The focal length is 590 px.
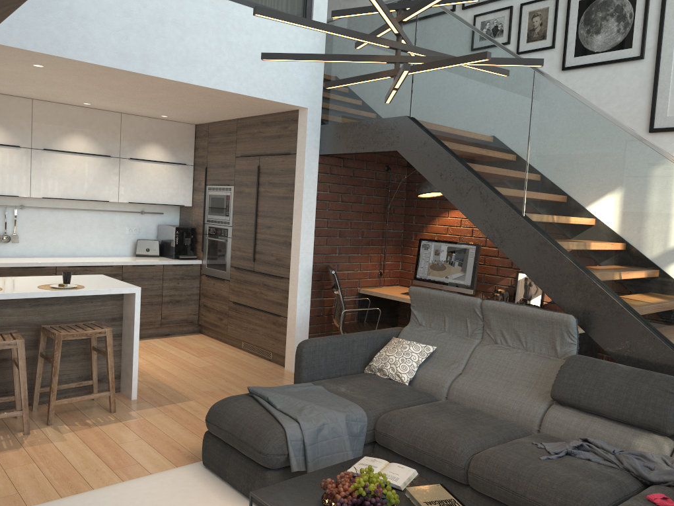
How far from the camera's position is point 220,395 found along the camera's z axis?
4.61m

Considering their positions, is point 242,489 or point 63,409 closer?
point 242,489

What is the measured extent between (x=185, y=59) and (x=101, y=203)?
2670mm

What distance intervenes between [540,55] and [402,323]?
2.90 meters

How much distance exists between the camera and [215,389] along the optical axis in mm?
4769

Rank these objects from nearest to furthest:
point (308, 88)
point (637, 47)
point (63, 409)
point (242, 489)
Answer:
point (242, 489)
point (63, 409)
point (637, 47)
point (308, 88)

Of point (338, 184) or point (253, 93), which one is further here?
point (338, 184)

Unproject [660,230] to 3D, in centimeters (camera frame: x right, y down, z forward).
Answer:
(178, -12, 322)

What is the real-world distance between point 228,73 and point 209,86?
210 mm

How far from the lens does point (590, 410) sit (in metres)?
3.08

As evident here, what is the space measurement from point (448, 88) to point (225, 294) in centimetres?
327

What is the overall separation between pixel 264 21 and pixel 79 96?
1874 mm

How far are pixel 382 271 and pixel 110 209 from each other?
311cm

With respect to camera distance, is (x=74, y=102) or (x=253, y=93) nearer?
(x=253, y=93)

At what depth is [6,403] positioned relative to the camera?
4.03 meters

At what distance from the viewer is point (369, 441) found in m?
3.27

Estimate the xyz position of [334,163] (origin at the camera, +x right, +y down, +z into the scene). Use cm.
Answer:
(-2, -84, 549)

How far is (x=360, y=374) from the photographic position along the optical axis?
13.1 feet

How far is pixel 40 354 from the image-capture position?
401 centimetres

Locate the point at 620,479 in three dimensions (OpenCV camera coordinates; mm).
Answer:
(1245, 997, 2577)

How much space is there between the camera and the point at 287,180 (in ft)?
17.9

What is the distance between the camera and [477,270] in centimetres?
532

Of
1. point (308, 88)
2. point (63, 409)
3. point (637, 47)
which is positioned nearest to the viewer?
point (63, 409)
